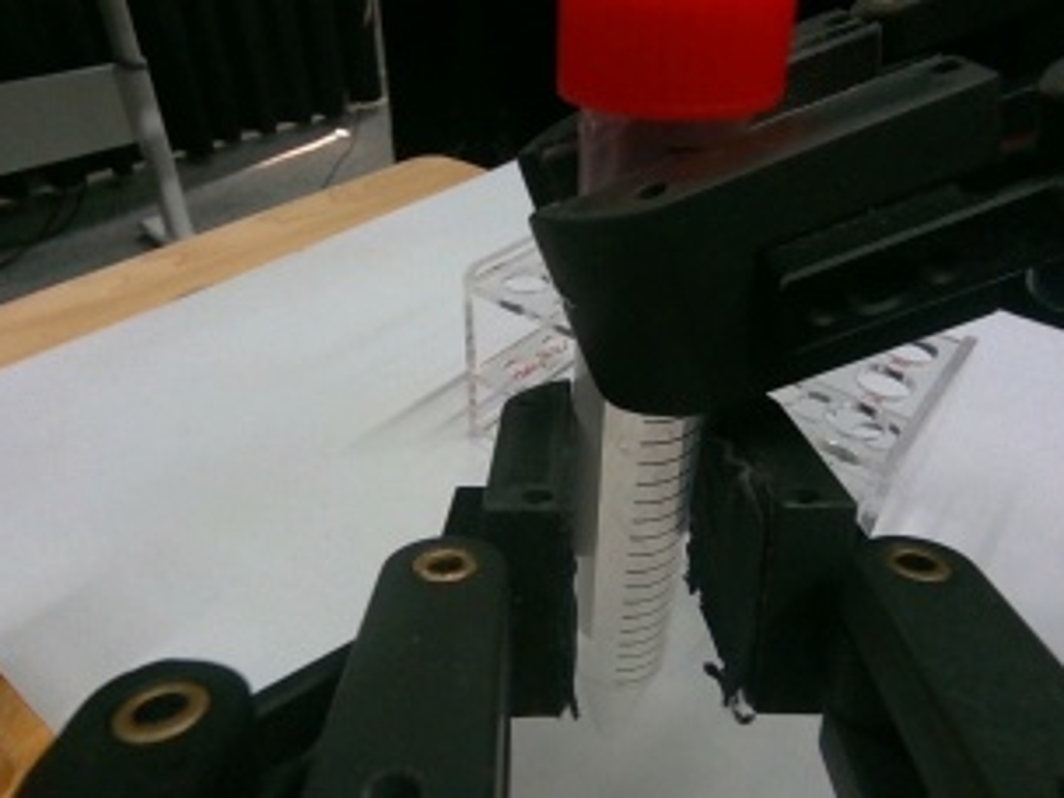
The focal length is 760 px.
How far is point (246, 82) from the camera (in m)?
2.102
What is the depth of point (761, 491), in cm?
7.6
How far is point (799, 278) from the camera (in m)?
0.067
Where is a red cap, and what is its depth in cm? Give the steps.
Pixel: (663, 61)
Edges: (561, 59), (785, 59)
Apparent span = 785 - 561 = 224 px
True span ≈ 1.9 cm
Depth = focal length × true span / apparent span = 760 × 1.9 / 224 = 6.4 cm
